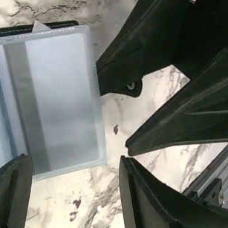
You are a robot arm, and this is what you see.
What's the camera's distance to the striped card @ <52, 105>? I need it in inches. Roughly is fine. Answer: Around 7 inches.
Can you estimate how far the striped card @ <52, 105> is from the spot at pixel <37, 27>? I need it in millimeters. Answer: About 59 millimeters, straight-line.
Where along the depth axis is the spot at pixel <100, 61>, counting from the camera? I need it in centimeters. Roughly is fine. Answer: The camera is 19 centimeters from the spot at pixel <100, 61>.
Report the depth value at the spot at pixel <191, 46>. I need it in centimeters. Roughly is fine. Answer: 21 centimeters from the camera.
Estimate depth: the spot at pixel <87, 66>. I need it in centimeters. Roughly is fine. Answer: Depth: 18 centimeters.
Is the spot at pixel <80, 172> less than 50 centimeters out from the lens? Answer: Yep.
